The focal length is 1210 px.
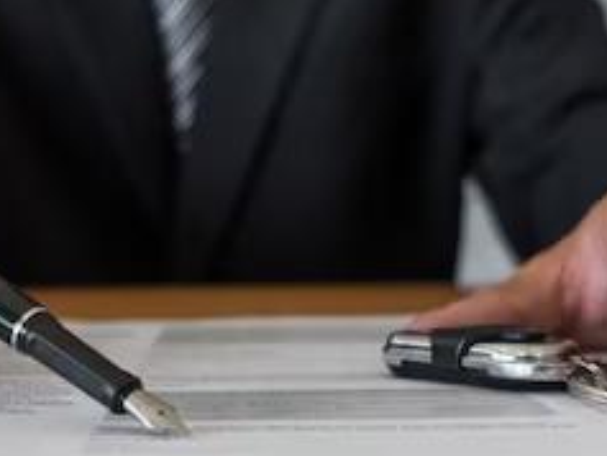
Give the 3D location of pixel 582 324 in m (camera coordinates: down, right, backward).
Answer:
(0.04, 0.13, -0.56)

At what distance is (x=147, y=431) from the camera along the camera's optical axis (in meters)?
0.38

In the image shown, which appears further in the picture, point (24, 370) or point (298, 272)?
point (298, 272)

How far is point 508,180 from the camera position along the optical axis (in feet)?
3.58

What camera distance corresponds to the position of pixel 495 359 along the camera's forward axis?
0.46 metres

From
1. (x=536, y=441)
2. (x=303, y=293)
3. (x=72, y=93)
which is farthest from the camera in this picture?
(x=72, y=93)

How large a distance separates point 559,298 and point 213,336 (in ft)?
0.58

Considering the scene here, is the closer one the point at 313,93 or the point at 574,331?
the point at 574,331

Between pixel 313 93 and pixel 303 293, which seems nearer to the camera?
pixel 303 293

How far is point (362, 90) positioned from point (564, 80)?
20cm

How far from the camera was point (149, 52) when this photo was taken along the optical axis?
3.67ft

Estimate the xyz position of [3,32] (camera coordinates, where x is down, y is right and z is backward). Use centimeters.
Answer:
(-18, -28, -112)

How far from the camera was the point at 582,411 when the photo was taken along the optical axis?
414 mm

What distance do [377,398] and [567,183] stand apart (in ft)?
1.79

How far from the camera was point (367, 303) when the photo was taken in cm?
79

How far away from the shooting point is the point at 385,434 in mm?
376

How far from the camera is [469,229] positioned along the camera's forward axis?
246 cm

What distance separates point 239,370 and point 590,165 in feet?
1.59

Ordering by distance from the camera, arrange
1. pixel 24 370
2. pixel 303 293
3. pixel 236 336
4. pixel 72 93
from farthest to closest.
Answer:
pixel 72 93 > pixel 303 293 > pixel 236 336 > pixel 24 370

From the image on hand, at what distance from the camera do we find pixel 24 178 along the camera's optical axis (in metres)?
1.13

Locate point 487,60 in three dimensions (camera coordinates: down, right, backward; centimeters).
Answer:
(-16, 18, -116)

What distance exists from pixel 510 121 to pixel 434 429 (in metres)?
0.75

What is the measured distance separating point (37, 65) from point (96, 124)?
3.1 inches
